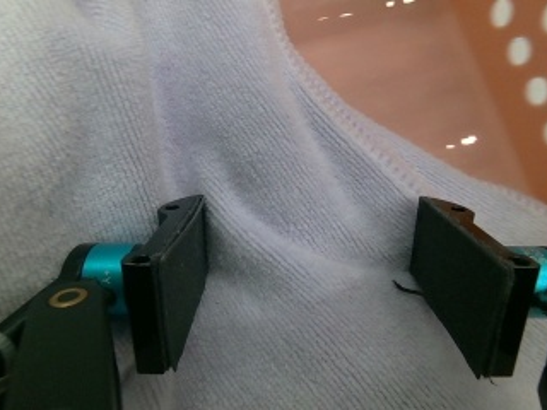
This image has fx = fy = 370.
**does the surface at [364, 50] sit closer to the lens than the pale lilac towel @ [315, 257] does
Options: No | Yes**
No

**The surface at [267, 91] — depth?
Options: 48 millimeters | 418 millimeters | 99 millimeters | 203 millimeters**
99 millimeters

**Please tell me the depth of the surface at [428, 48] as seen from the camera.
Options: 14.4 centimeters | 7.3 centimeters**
14.4 centimeters

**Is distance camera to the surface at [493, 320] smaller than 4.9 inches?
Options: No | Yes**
Yes

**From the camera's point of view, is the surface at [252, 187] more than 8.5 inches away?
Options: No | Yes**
No

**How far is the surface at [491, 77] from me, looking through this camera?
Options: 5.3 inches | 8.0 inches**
5.3 inches

